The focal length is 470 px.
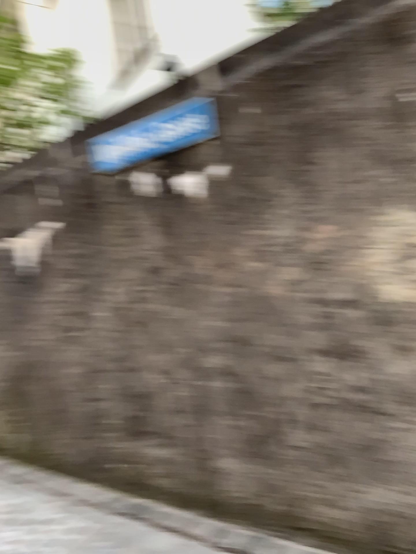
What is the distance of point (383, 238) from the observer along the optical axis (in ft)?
6.28

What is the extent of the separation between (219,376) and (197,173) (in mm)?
1068

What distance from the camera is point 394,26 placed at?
1.87 meters

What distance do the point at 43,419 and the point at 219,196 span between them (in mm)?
2024

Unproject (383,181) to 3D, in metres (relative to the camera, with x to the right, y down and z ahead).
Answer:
(0.72, -0.39, 1.91)

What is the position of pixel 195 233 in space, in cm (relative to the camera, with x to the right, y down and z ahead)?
(-7, -22, 246)

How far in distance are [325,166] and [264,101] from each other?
0.45 metres

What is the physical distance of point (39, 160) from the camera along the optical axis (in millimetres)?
3246

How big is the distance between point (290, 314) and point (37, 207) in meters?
2.01

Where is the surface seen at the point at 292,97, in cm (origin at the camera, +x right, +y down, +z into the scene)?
(38, -82, 213)

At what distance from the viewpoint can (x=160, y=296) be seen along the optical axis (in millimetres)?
2605

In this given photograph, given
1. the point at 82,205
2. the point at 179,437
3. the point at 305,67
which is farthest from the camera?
the point at 82,205

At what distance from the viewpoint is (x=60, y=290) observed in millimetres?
3100

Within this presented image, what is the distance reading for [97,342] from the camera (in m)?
2.90

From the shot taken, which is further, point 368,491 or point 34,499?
point 34,499

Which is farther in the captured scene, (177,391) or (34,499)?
(34,499)

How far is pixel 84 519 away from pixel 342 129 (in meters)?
2.42

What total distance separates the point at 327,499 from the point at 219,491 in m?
0.59

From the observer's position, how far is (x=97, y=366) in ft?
9.53

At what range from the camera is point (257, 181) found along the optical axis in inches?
88.3

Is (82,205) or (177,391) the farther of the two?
(82,205)

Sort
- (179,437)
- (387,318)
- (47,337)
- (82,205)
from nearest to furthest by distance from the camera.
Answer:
1. (387,318)
2. (179,437)
3. (82,205)
4. (47,337)

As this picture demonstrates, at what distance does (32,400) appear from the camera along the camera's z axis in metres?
3.28
